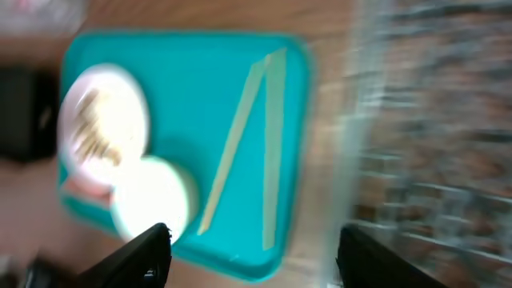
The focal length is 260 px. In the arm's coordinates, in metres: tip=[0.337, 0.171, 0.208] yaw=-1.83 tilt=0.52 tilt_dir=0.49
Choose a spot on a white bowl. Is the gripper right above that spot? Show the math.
White bowl: at (106, 77)
Spot straight below the gripper: (322, 163)
Error right in the image ≈ -0.335 m
Error up in the image ≈ 0.117 m
Image right, in the arm's axes = (cos(yaw), sin(yaw)) = (cos(-1.83), sin(-1.83)) = (-0.256, -0.967)
Image up, in the arm's axes = (-sin(yaw), cos(yaw)) = (0.967, -0.256)
Move = error right * image right + error up * image up = -0.335 * (-0.256, -0.967) + 0.117 * (0.967, -0.256) = (0.199, 0.294) m
Target = tip + move = (0.337, 0.171) + (0.199, 0.294) = (0.536, 0.465) m
Length of the move = sqrt(0.199^2 + 0.294^2) = 0.355 m
Lined up (within 0.02 m)? 0.355 >= 0.02, so no
